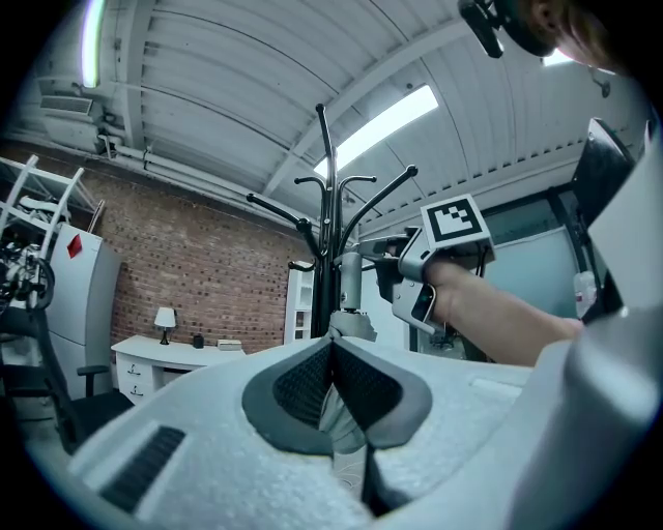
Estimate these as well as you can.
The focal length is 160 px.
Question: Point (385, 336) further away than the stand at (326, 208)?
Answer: Yes.

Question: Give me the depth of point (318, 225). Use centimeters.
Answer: 234.7

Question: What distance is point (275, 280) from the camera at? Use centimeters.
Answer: 212.7

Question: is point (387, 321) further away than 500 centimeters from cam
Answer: No.

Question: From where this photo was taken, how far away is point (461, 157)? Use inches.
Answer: 53.0

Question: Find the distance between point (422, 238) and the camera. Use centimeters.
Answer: 16.7

